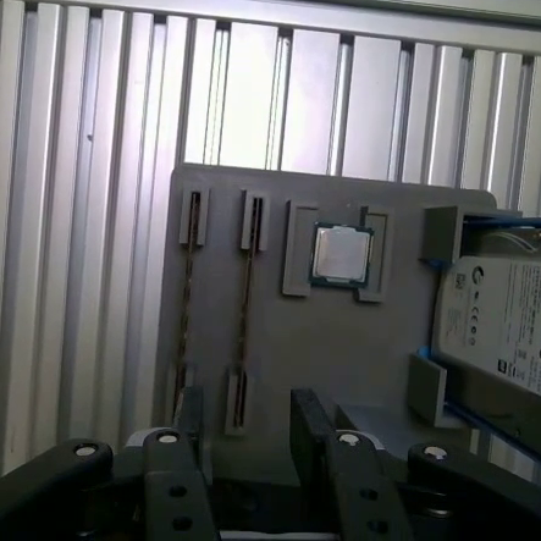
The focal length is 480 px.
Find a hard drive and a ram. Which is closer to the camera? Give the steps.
Hard drive: at (518, 320), depth ≈ 22.5 cm
Ram: at (244, 310), depth ≈ 29.9 cm
Comparison: 22.5 < 29.9
Closer: hard drive
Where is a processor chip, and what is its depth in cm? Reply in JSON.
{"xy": [343, 255], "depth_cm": 28.9}
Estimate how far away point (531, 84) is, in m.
0.31
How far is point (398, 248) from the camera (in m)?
0.30
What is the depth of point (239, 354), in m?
0.30
